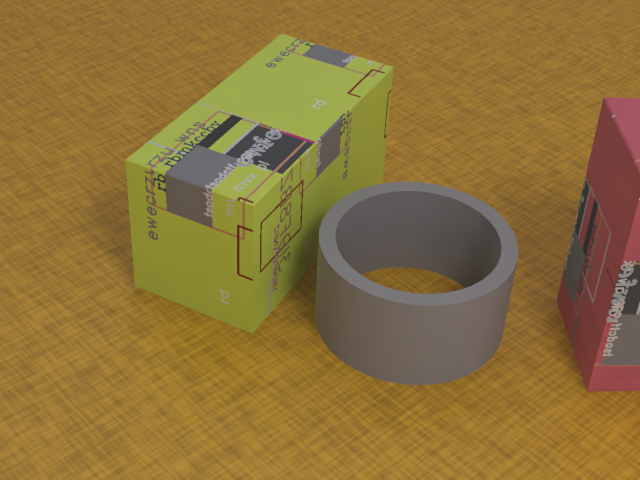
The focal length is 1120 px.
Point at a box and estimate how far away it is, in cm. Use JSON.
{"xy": [255, 178], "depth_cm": 49.8}
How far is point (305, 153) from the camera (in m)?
0.516
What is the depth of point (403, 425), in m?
0.489
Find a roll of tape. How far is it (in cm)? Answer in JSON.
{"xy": [408, 321], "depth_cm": 48.5}
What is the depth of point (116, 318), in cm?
53.5
